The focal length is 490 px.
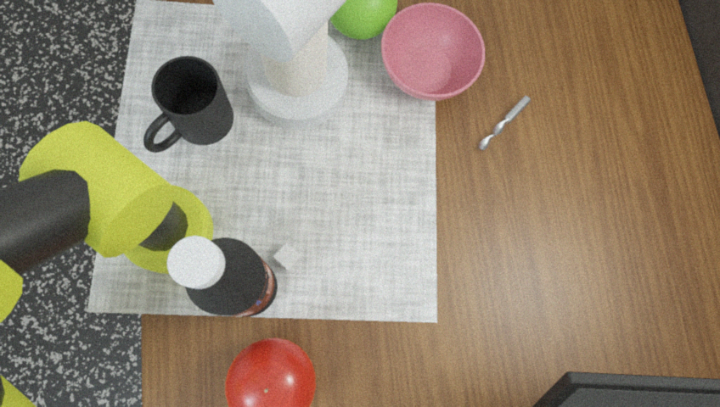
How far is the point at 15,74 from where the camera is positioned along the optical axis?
127.1 cm

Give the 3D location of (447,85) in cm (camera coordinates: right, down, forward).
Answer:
(10.4, -14.1, 57.7)

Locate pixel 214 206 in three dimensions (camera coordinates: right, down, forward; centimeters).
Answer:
(-15.8, 0.3, 52.8)

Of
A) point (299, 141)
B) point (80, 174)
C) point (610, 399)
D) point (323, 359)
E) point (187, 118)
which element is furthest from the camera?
point (299, 141)

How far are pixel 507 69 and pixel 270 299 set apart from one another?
15.49 inches

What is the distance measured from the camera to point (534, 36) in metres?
0.61

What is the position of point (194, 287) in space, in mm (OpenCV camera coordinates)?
(-97, 49, 285)

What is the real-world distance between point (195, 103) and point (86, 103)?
0.90 meters

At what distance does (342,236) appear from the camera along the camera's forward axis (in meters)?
0.53

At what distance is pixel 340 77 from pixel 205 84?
149mm

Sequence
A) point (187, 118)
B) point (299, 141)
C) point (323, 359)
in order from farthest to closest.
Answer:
point (299, 141) → point (323, 359) → point (187, 118)

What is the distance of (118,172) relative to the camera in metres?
0.33

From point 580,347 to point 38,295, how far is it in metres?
1.18

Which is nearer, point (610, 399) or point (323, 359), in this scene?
point (610, 399)

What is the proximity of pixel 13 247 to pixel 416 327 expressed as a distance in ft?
1.21

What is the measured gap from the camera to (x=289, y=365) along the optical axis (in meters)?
0.43

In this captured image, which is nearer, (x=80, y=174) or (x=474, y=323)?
(x=80, y=174)

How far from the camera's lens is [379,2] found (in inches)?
20.73

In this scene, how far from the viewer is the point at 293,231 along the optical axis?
0.53 m

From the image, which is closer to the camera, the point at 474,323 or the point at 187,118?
the point at 187,118

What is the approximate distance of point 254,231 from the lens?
0.53m

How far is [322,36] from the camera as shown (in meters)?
0.44

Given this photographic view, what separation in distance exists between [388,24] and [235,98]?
0.19 metres
